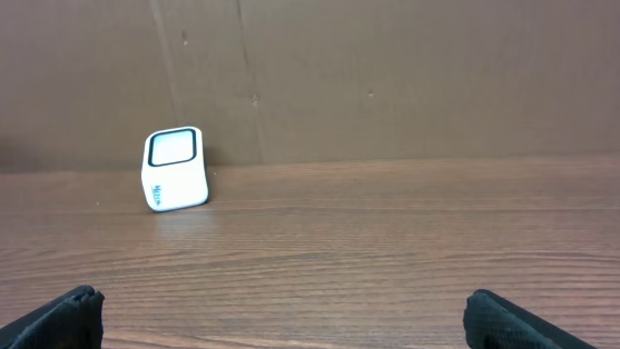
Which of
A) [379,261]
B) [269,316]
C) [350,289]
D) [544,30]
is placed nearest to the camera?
[269,316]

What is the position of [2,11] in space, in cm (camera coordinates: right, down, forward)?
(-52.9, -28.1, 59.0)

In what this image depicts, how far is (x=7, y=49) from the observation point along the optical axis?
2.035 ft

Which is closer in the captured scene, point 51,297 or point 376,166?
point 51,297

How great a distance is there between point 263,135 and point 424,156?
27.9 cm

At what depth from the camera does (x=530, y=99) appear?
56.1 cm

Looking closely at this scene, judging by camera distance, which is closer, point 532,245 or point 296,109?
point 532,245

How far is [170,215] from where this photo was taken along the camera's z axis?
0.515m

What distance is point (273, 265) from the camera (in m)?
0.397

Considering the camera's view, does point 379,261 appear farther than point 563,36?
No

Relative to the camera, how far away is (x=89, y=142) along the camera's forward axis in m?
0.684

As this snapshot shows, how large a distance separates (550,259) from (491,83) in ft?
0.954

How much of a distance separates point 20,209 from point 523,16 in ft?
2.714

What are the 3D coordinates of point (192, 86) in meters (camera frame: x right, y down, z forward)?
(-0.203, -0.152, 0.611)

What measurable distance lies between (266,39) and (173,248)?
34.4 cm

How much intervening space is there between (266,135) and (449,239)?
0.351m

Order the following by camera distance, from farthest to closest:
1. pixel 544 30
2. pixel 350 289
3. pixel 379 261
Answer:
pixel 544 30, pixel 379 261, pixel 350 289

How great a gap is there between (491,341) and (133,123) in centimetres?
69.3

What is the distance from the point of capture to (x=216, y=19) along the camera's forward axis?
558mm

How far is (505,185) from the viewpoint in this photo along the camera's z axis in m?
0.516

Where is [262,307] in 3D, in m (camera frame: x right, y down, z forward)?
(-0.046, 0.127, 0.342)

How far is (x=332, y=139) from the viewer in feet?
2.050

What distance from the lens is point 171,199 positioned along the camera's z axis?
1.694 ft
